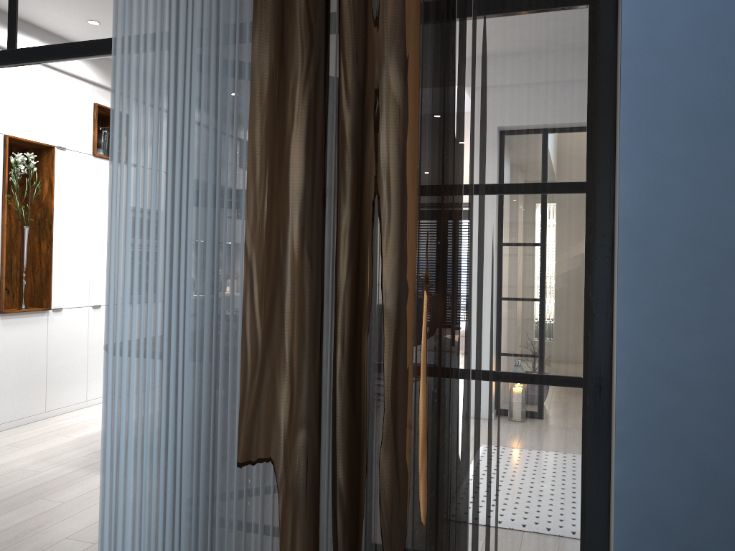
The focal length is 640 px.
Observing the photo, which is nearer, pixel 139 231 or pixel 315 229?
pixel 315 229

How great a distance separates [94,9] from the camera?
2.19 meters

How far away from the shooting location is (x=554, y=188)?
1.70 meters

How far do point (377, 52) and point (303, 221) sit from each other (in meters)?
0.44

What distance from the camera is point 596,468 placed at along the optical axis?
5.41 feet

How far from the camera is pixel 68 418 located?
18.3ft

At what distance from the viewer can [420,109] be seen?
61.7 inches

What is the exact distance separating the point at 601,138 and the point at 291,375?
999mm

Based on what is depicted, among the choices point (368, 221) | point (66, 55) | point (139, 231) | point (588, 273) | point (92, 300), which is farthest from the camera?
point (92, 300)

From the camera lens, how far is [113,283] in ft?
5.99

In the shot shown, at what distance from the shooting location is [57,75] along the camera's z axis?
5.63m

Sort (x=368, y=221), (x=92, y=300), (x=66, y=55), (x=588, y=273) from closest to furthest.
(x=368, y=221)
(x=588, y=273)
(x=66, y=55)
(x=92, y=300)

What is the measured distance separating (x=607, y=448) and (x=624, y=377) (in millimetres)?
214

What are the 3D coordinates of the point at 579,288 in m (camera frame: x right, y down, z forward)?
(0.56, 0.08, 1.68)

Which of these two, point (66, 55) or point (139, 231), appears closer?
point (139, 231)

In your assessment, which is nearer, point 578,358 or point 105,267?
point 578,358

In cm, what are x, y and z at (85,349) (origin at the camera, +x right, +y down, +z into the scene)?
(-266, 86, 599)

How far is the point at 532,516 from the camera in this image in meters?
1.71

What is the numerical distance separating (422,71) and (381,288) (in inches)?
21.0

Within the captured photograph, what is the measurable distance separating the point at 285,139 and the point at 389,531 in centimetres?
96

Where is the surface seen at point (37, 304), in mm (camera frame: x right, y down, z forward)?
(-2897, 402, 5590)

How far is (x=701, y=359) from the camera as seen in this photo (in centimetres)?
169

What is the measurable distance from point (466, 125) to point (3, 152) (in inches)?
183
